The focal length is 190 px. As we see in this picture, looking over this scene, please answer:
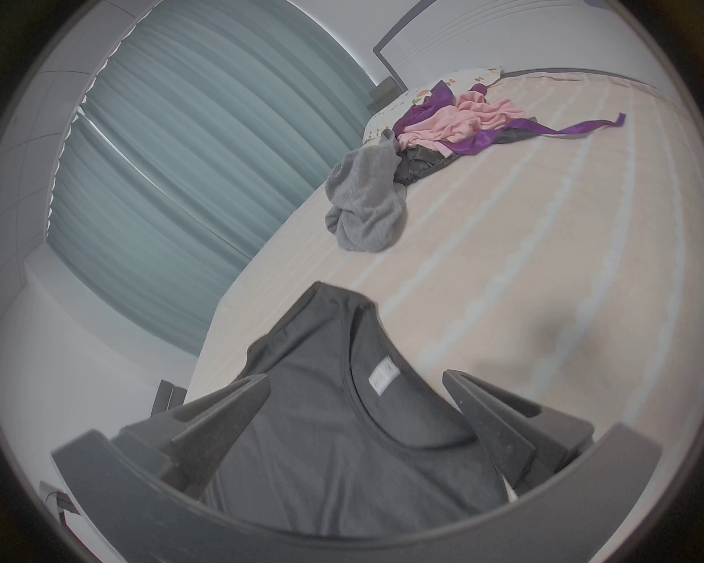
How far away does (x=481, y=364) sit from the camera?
0.124 meters

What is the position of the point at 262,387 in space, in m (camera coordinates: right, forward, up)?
(-0.044, 0.082, -0.053)

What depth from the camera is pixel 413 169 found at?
331 mm

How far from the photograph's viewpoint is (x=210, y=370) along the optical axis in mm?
564

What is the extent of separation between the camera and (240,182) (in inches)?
46.28

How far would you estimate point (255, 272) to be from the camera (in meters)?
0.866

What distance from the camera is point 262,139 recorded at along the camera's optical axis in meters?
1.058

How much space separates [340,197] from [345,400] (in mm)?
287

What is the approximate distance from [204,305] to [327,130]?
191.3 centimetres

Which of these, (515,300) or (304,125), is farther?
(304,125)

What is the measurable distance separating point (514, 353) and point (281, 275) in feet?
1.803

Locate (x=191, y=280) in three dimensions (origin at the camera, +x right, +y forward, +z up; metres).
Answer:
(-1.473, 1.437, 0.014)

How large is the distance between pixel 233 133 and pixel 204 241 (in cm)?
86.7

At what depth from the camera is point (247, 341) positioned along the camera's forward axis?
449 mm

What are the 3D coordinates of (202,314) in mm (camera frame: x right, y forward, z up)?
(-1545, 1654, -335)

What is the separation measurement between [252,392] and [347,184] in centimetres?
30.1

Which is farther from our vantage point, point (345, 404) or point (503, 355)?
point (345, 404)

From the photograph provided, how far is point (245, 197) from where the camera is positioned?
4.070 feet

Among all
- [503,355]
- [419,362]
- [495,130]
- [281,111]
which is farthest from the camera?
[281,111]

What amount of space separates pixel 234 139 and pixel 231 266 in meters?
1.022

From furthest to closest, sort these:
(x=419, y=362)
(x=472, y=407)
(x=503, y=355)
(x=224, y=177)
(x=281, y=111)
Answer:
(x=224, y=177)
(x=281, y=111)
(x=419, y=362)
(x=503, y=355)
(x=472, y=407)

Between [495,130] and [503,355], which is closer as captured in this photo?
[503,355]

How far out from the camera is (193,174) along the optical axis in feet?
3.357
